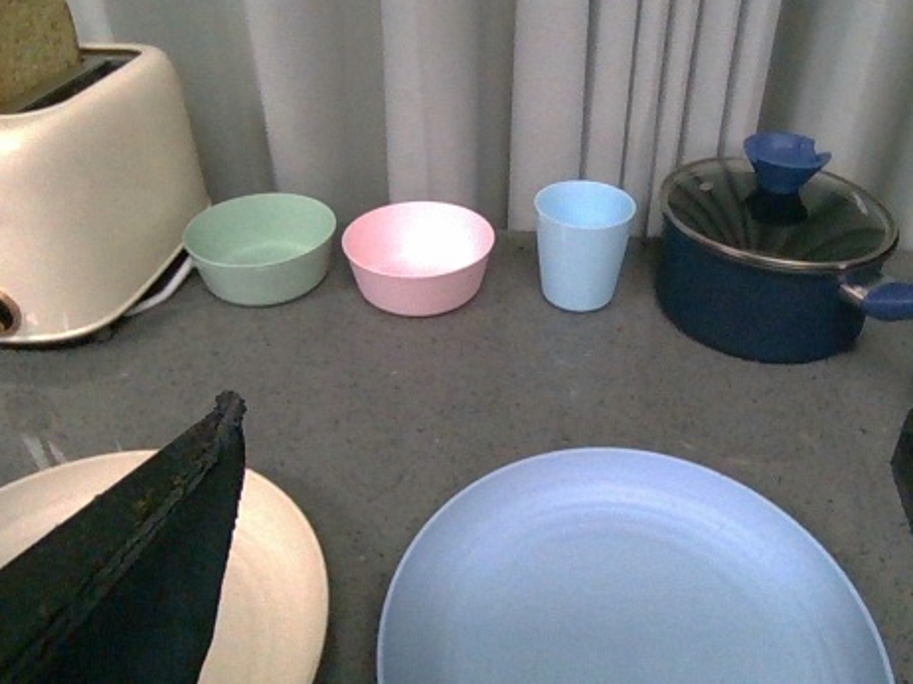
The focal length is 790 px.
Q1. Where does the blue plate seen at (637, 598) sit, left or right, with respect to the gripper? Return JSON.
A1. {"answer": "right"}

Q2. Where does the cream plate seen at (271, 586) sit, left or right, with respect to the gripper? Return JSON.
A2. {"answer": "left"}

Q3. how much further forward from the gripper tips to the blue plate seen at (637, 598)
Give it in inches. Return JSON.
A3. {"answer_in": 6.9}

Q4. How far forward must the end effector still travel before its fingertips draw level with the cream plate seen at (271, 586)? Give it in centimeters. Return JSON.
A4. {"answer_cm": 16.8}

